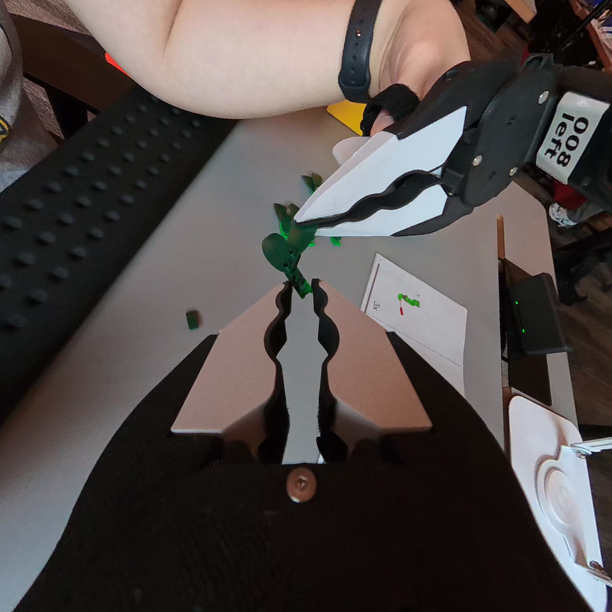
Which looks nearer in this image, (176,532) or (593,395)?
(176,532)

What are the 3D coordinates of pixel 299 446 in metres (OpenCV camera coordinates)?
(-0.006, 0.135, 0.247)

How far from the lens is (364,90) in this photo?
0.698ft

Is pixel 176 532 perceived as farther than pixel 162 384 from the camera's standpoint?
No

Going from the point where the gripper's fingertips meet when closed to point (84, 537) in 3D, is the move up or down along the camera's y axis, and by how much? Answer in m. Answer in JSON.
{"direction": "down", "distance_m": 0.055}

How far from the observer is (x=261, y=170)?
1.099 ft

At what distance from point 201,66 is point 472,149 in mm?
246

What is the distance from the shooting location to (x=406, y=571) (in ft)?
0.13

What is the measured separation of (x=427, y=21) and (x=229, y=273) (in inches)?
9.46

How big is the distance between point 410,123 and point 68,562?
18.1cm

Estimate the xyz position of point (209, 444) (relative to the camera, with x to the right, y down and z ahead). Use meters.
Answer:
(-0.023, 0.033, 0.061)

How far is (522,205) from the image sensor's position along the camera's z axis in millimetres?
611

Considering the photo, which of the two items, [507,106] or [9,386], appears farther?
[9,386]

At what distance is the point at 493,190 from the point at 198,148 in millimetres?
290

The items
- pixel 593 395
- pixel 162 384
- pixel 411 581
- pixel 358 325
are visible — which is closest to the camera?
pixel 411 581

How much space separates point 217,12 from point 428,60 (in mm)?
189

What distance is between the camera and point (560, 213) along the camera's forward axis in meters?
2.35

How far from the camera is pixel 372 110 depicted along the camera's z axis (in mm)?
155

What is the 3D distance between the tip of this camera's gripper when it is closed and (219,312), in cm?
13.6

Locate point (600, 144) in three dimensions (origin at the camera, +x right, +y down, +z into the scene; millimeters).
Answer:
(146, -80, 128)

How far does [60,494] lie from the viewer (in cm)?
17.7

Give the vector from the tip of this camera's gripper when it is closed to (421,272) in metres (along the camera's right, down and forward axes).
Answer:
(0.180, -0.038, 0.242)

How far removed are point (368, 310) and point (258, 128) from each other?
0.956ft

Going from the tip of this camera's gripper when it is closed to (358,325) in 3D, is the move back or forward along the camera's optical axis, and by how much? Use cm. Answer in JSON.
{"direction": "back", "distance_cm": 5.4}

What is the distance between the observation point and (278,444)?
0.786ft

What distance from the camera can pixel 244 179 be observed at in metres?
0.32

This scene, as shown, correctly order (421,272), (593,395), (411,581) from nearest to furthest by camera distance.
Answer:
(411,581)
(421,272)
(593,395)
